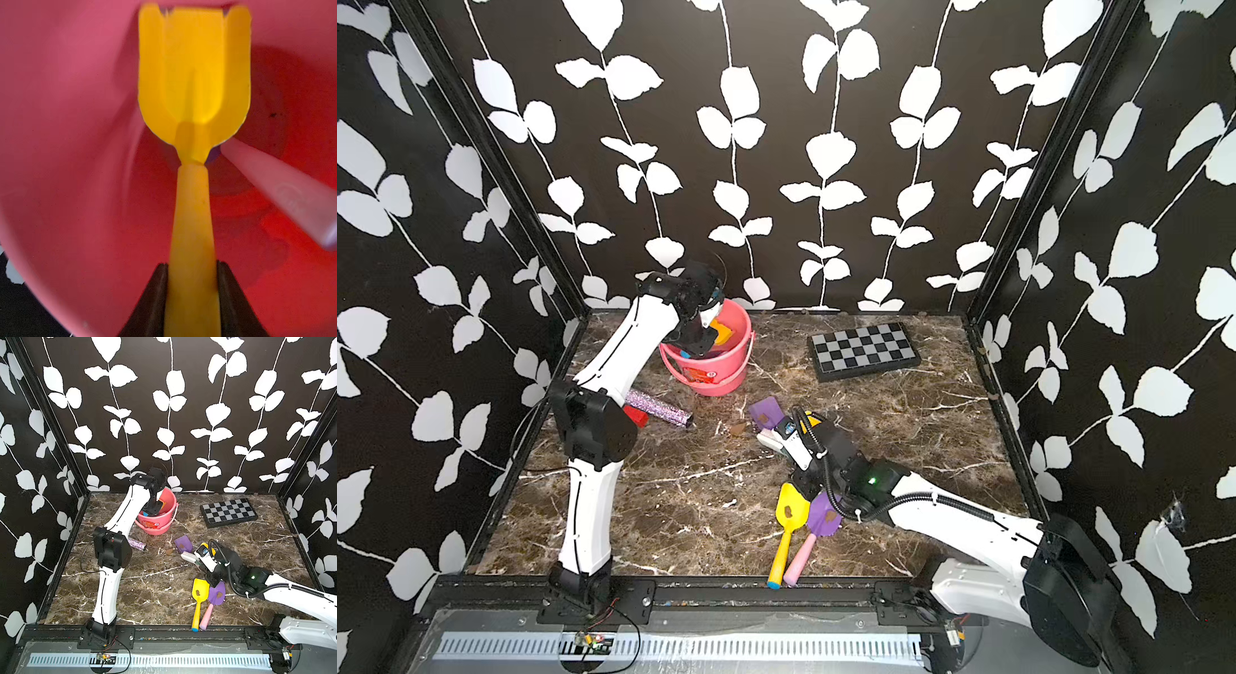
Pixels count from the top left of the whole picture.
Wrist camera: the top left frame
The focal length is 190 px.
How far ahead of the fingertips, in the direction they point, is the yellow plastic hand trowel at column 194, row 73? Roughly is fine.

7 centimetres

